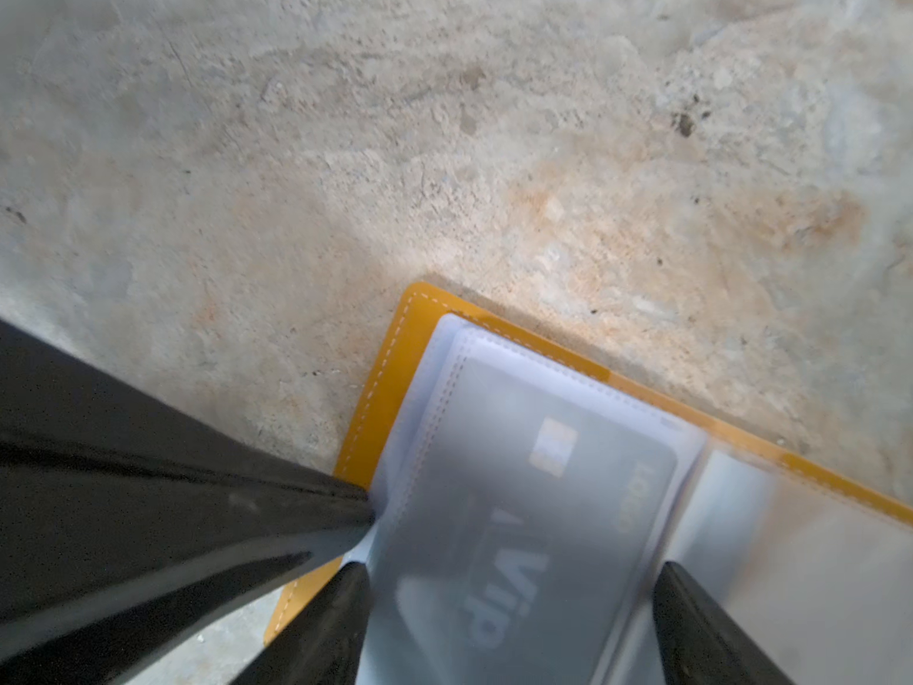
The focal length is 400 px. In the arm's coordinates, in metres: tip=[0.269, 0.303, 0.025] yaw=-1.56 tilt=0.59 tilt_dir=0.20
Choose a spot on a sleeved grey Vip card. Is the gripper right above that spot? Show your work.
Sleeved grey Vip card: pixel (511, 468)
Spot straight below the gripper: (500, 583)
Gap right in the image ≈ 0.003 m
Gap up in the image ≈ 0.026 m
Image right, in the arm's axes = (cos(yaw), sin(yaw)) = (cos(-1.56), sin(-1.56)) = (0.011, -1.000)
Image up, in the arm's axes = (-sin(yaw), cos(yaw)) = (1.000, 0.011)
Move = gap right × image right + gap up × image up = 0.003 × (0.011, -1.000) + 0.026 × (1.000, 0.011) = (0.026, -0.003) m
New position = tip + move = (0.269, 0.303) + (0.026, -0.003) = (0.295, 0.300) m
Distance to move = √(0.026² + (-0.003)²) = 0.026 m
Lined up (within 0.02 m)? 0.026 ≥ 0.02, so no
